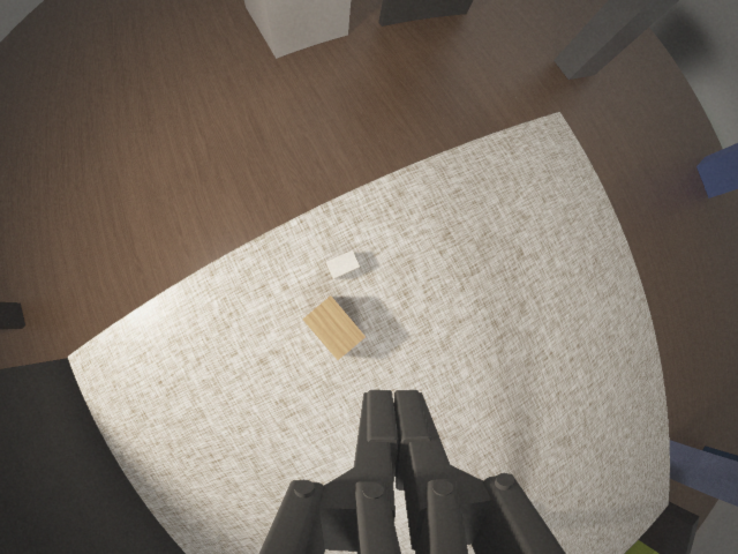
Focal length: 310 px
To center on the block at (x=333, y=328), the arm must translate left.
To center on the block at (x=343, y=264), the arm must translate left.
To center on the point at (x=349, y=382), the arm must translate left.
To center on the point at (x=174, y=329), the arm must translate left.
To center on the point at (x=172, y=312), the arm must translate left.
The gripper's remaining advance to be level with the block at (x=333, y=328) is 0.257 meters.
